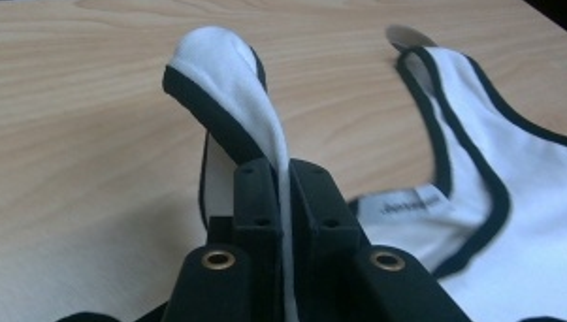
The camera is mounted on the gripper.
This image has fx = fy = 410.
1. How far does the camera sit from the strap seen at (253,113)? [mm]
105mm
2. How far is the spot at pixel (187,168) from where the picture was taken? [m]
0.180m
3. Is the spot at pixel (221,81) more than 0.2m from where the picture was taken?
No
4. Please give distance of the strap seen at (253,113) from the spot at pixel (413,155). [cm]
16.1cm
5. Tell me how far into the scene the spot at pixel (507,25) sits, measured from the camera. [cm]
42.8cm
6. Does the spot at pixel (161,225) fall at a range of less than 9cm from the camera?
No
